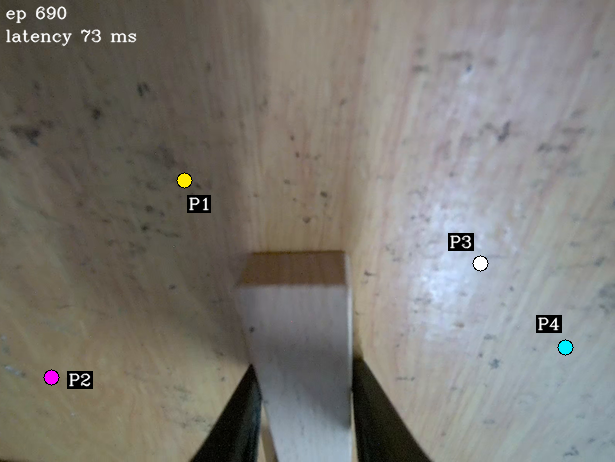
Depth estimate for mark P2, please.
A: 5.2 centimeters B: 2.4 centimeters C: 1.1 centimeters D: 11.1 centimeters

D

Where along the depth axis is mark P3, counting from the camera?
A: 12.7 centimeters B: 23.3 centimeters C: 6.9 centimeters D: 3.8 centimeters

C

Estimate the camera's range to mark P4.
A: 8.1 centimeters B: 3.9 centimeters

A

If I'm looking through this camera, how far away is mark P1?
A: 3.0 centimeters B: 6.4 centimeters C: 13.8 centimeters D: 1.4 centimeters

B

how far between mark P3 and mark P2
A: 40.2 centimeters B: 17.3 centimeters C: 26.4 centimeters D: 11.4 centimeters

B

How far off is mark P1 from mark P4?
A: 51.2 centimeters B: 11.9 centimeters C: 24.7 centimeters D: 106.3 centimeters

B

